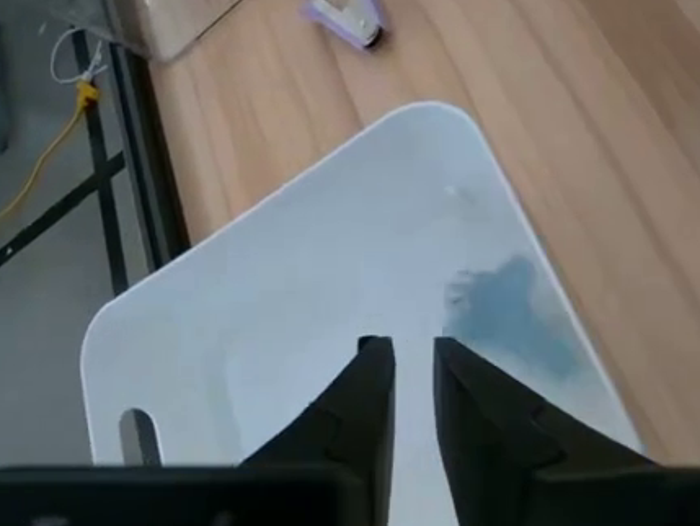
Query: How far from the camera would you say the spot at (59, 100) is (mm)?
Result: It's 2119mm away.
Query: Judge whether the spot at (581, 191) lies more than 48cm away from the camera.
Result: no
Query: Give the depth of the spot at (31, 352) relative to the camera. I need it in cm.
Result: I'd estimate 189.2cm.
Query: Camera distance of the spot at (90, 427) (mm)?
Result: I'd estimate 226mm.
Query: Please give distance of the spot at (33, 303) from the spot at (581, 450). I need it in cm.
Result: About 222.2cm, straight-line.
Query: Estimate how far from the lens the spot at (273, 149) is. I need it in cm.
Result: The depth is 31.1cm.
